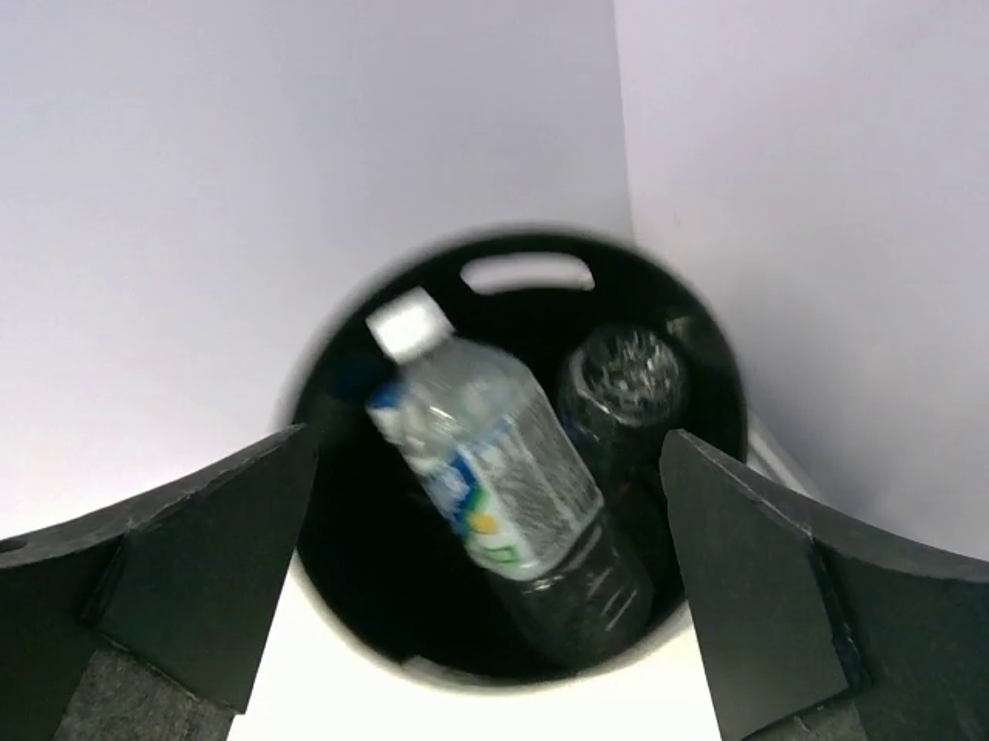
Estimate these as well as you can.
Gripper needs to go left or right to reach the bottle near (469, 417)?
Answer:
left
How much more forward travel do the fingers need to be level with the bin near (382, 559)?
Answer:
2.9 cm
How far forward, along the gripper's axis, is the bottle near (469, 417) from the tips of the jaws?
Answer:
6.8 cm
